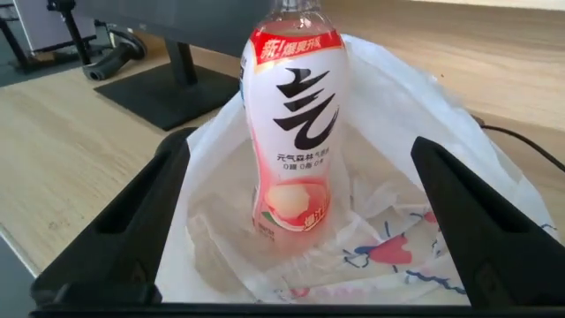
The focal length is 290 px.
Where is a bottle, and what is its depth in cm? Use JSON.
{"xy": [295, 65], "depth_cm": 14.2}
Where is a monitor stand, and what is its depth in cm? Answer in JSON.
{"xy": [171, 93], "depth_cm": 49.7}
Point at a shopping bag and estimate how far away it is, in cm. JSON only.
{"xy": [377, 261], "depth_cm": 23.7}
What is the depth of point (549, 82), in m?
0.39
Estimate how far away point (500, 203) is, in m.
0.08
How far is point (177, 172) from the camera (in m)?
0.10
